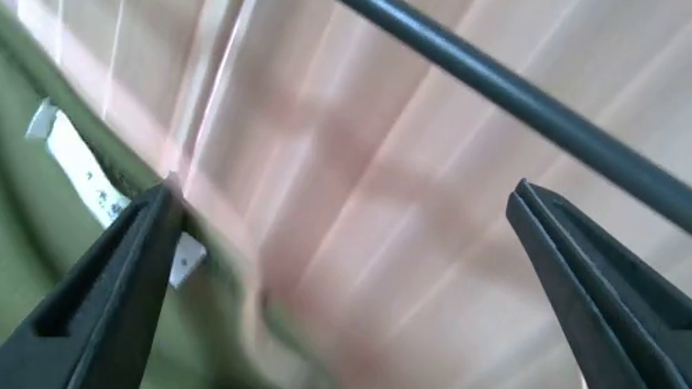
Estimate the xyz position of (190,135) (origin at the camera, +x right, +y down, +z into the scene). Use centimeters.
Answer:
(-25.9, -9.8, 74.0)

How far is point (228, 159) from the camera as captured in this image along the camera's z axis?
73.1 cm

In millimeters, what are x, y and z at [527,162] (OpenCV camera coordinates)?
(212, -37, 537)

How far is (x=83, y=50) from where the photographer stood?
2.447 ft

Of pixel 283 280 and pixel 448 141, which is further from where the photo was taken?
pixel 283 280

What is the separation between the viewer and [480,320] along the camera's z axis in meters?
0.669

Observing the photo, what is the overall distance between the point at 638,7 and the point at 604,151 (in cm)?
26.5

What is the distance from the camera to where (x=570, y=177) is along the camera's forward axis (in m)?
0.525

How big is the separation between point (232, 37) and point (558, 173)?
453 mm

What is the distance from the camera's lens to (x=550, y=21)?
1.531ft

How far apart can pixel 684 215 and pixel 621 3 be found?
278 mm

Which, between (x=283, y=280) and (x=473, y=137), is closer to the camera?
(x=473, y=137)

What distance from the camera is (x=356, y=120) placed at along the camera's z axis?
1.984 ft

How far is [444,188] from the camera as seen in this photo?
1.956ft

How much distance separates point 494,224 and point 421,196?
0.100 meters

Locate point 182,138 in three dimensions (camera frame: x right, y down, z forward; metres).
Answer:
(-0.278, -0.095, 0.751)

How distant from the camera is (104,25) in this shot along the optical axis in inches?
27.52

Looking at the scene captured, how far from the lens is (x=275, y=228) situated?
764 mm

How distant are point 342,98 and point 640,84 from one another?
1.068 ft

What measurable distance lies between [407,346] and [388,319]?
0.196 ft
